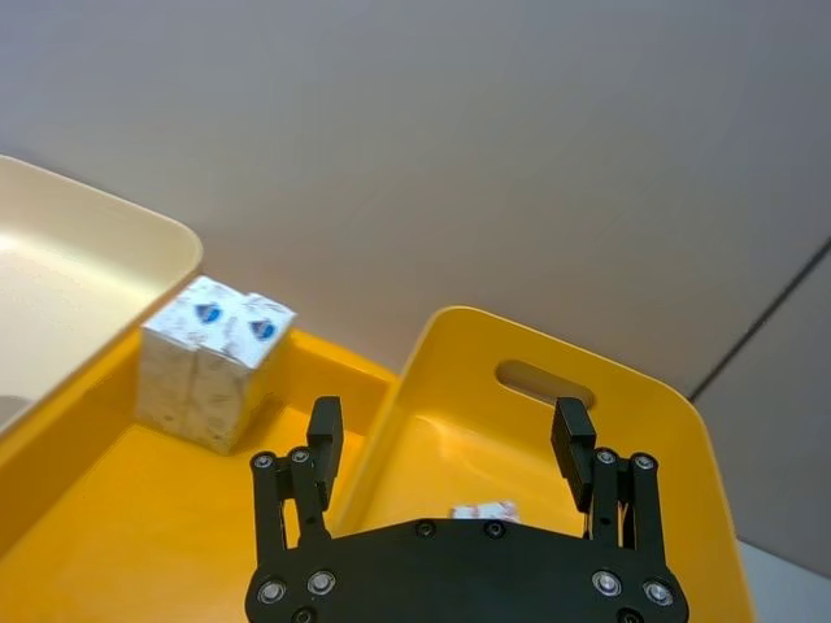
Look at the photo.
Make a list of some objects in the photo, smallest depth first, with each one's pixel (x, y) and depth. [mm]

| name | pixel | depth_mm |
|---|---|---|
| white patterned box | [172, 338] | 298 |
| white patterned box | [235, 367] | 300 |
| yellow plastic bin | [105, 515] | 308 |
| yellow plastic bin | [468, 419] | 430 |

